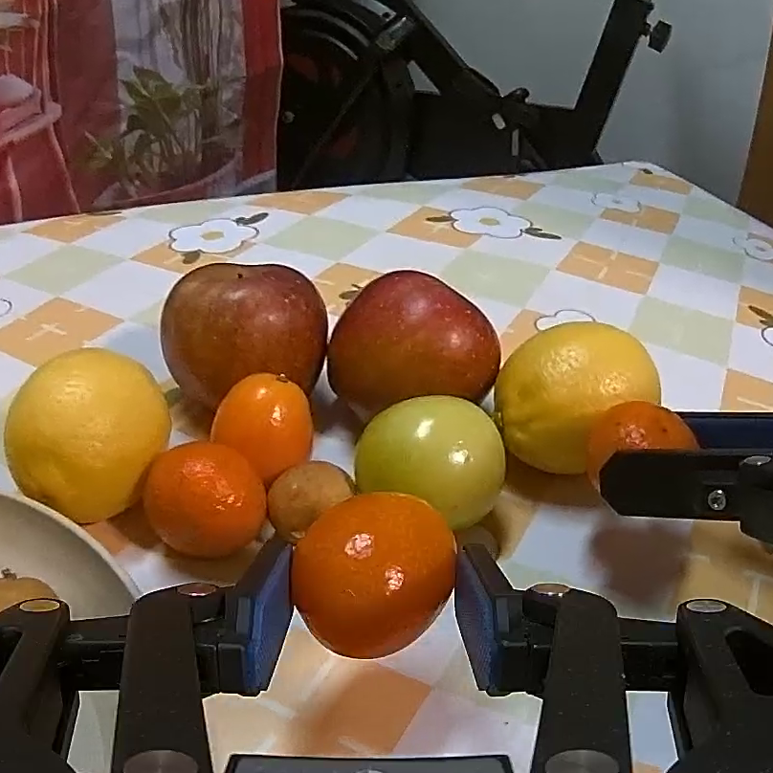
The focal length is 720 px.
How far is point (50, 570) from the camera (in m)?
0.196
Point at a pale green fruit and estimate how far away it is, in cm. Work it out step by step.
Location: (430, 459)
Endpoints: (365, 426), (503, 483)
Span in the image = √((503 - 365)² + (483 - 426)²) = 149 px
Physical span ≈ 4.7 cm
Depth = focal length × physical span / span in the image = 720 × 4.7 / 149 = 22.7 cm
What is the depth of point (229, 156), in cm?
125.7
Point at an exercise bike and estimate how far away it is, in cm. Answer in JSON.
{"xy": [432, 49], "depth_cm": 121.5}
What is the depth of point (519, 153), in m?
1.164
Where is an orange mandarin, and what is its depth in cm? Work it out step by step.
Location: (373, 572)
Endpoints: (374, 493), (374, 658)
Span in the image = 658 - 493 = 165 px
Physical span ≈ 3.5 cm
Depth = focal length × physical span / span in the image = 720 × 3.5 / 165 = 15.3 cm
